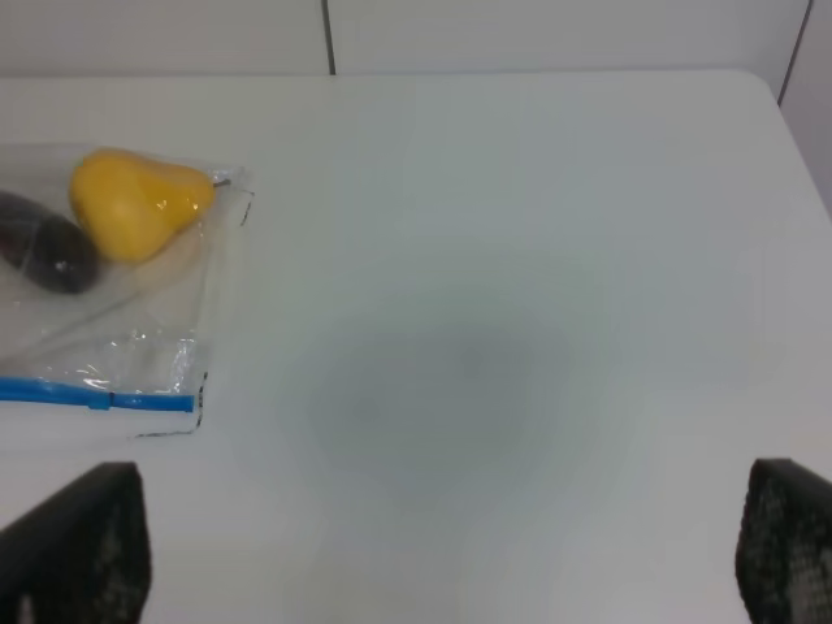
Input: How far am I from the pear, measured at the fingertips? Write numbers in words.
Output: Forty centimetres
